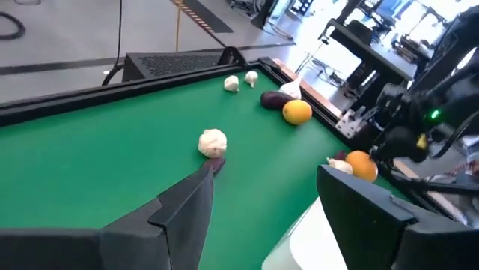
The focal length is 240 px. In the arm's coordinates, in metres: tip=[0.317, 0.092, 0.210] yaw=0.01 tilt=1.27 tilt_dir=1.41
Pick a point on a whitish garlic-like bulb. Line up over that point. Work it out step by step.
Whitish garlic-like bulb: pixel (212, 143)
Spot straight below the gripper: below the image
Offset right in the image: about 0.027 m
Offset up in the image: about 0.211 m
Image right, in the arm's axes = (cos(yaw), sin(yaw)) = (cos(0.01), sin(0.01)) = (1.000, 0.010)
Image up, in the arm's axes = (-sin(yaw), cos(yaw)) = (-0.010, 1.000)
Move = offset right * image right + offset up * image up = 0.027 * (1.000, 0.010) + 0.211 * (-0.010, 1.000) = (0.025, 0.211) m
New position = tip + move = (0.317, 0.092) + (0.025, 0.211) = (0.342, 0.303) m
Length of the move = sqrt(0.025^2 + 0.211^2) = 0.212 m
Lined up before the move (within 0.02 m)? 0.212 >= 0.02, so no
